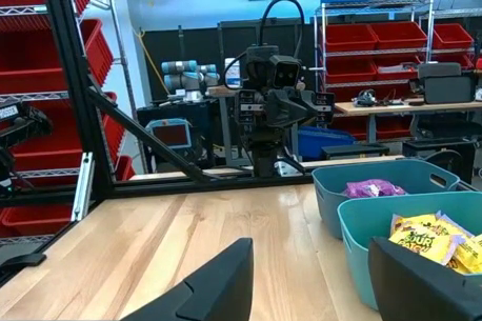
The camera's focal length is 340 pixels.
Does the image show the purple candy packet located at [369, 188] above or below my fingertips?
above
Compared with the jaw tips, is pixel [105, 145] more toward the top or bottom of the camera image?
top
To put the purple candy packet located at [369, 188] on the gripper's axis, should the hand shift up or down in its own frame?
down
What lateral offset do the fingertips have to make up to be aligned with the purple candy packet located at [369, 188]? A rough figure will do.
right: 13 cm
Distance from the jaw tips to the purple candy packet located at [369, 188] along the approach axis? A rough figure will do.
40 cm
